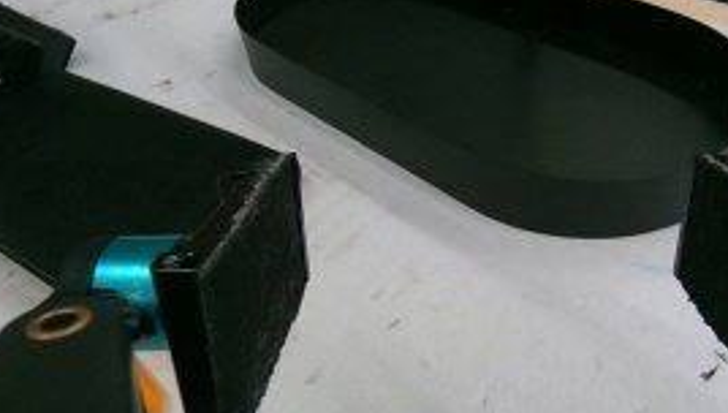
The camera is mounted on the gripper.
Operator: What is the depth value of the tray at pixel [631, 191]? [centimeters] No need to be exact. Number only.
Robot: 20
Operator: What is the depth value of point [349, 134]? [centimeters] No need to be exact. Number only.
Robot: 29
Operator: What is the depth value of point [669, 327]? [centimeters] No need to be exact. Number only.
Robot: 19
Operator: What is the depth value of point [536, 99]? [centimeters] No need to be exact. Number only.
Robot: 29
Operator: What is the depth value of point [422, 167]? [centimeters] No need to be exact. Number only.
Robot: 25
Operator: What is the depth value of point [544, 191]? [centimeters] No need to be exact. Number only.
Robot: 21
